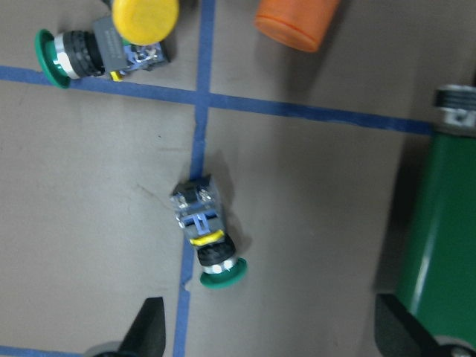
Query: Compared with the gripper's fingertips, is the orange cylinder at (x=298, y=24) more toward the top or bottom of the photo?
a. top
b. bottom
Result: a
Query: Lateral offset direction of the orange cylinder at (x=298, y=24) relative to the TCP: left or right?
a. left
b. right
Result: b
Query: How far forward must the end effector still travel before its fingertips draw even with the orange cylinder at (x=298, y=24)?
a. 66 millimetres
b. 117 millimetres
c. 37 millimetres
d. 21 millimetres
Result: a
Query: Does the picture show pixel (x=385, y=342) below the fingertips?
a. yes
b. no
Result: a
